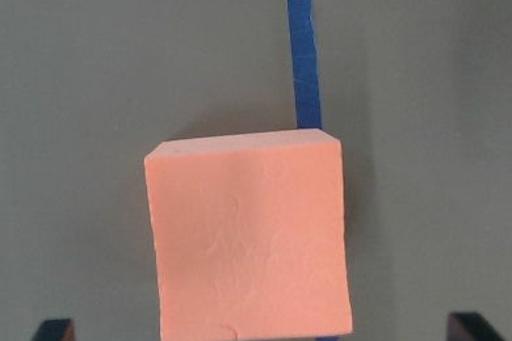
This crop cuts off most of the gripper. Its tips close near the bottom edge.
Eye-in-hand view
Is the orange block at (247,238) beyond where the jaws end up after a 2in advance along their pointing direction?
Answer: No
